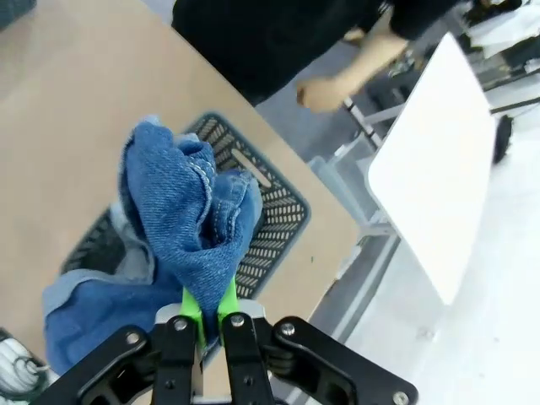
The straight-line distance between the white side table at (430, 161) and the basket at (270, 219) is 58.7cm.
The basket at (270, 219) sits 53.4cm from the camera.
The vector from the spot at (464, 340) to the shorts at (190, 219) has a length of 143.7cm.
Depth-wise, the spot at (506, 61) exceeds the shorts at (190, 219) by 130.8cm.
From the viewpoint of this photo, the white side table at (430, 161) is 82.5cm away.
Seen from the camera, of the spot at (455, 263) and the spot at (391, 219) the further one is the spot at (455, 263).
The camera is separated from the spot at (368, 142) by 172.2cm.
